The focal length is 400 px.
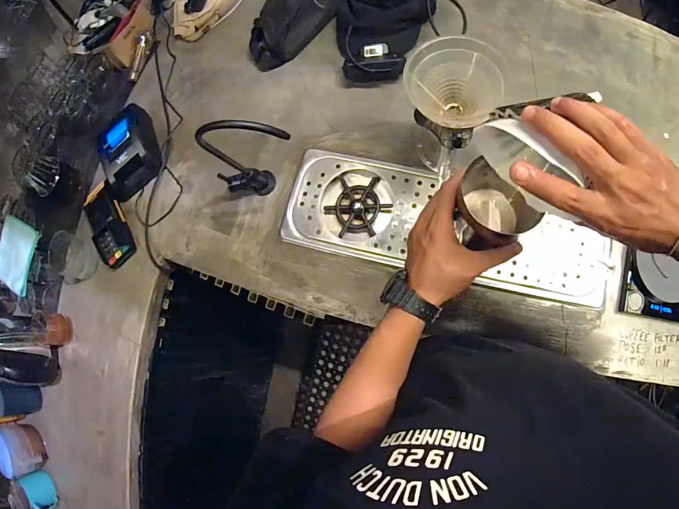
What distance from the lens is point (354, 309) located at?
598mm

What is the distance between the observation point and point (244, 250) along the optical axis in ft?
2.14

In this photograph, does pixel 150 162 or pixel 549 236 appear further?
pixel 150 162

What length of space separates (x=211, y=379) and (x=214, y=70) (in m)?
0.81

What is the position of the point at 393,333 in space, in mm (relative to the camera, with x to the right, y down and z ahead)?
(55, 83, 408)

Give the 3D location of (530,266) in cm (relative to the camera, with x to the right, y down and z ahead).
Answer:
(28.0, 1.9, 53.7)

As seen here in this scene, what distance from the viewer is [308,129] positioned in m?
0.66

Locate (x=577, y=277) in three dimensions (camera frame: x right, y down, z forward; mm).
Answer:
(357, 38, 521)

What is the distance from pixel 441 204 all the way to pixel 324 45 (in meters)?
0.47

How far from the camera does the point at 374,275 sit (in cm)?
60.0

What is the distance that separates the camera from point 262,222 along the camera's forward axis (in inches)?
25.77

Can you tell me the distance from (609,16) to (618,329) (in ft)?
2.16

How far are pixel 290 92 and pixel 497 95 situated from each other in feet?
1.32

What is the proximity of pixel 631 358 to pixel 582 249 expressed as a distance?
0.20 metres

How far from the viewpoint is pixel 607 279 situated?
509mm

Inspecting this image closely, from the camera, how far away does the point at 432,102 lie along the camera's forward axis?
18.46 inches

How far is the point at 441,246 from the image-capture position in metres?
0.40

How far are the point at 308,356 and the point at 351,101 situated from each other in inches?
38.92

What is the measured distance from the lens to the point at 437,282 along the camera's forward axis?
406 mm
